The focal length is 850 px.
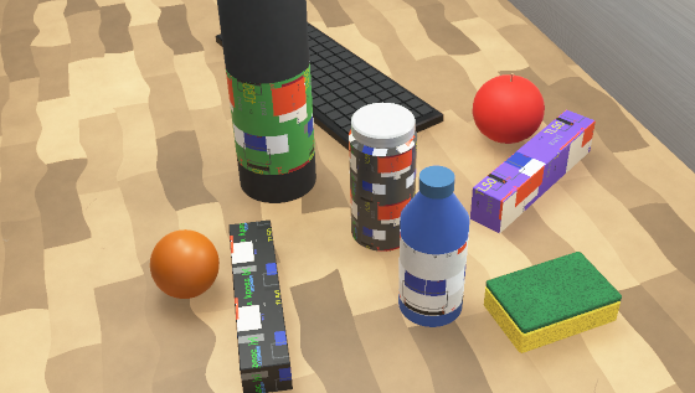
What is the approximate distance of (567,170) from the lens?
0.969 meters

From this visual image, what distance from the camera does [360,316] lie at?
0.805m

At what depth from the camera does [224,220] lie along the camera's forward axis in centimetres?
91.9

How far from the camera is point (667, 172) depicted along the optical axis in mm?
966

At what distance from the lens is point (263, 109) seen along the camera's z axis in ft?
2.824

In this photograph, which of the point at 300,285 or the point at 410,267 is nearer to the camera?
the point at 410,267

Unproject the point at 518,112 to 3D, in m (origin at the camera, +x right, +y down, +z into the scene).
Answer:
(0.193, -0.096, 0.965)

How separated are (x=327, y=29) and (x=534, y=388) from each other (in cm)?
69.0

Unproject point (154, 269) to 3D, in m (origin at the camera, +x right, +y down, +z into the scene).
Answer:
(-0.182, 0.069, 0.794)

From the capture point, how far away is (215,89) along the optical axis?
1129 millimetres

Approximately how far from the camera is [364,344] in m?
0.778

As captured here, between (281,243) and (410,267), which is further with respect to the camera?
(281,243)

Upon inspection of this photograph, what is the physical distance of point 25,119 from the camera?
1.084 metres

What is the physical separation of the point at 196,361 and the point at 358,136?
25.4 cm

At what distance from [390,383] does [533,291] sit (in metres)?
0.156

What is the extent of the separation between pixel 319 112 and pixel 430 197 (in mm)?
369
